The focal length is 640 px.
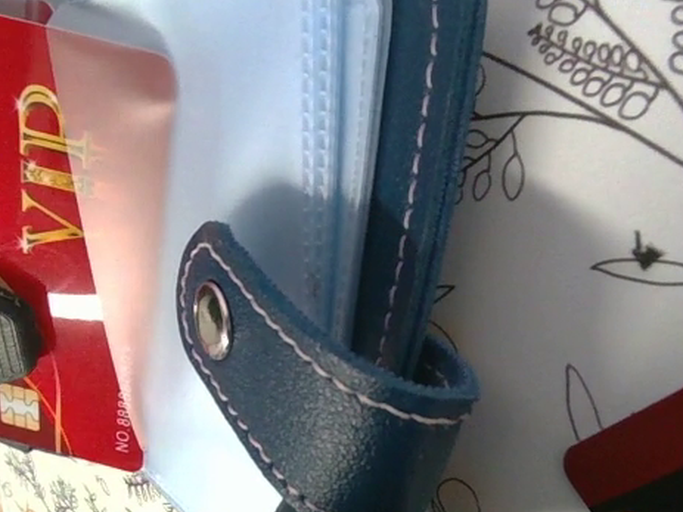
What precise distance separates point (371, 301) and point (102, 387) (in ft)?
0.23

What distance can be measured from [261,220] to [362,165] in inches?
0.75

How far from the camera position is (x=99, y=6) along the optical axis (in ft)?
0.33

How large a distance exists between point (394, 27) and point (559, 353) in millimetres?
39

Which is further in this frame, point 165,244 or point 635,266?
point 165,244

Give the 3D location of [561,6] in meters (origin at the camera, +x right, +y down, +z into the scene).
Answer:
(0.022, -0.024, 0.064)

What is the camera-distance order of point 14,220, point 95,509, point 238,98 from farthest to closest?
point 95,509 > point 14,220 > point 238,98

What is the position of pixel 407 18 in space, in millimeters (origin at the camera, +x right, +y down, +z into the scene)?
(7, -23, 64)

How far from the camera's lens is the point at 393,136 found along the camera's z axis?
0.07 metres

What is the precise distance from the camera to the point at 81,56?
100mm

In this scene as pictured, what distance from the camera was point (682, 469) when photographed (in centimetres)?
6.2

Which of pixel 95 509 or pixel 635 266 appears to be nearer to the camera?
pixel 635 266

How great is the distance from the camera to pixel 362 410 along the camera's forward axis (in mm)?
62

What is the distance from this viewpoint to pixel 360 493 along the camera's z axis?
6.5cm

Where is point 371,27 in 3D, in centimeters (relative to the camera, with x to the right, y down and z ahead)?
(0.3, -2.3, 6.5)

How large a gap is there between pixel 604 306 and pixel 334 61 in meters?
0.04

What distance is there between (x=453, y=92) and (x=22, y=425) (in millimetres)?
109

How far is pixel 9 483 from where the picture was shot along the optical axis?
0.23 meters

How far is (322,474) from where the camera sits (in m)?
0.07

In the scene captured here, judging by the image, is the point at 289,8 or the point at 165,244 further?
the point at 165,244

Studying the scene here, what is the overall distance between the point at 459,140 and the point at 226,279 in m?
0.03

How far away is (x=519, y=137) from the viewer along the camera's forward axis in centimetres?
6.9

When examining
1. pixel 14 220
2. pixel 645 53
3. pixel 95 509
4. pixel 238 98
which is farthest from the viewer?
pixel 95 509
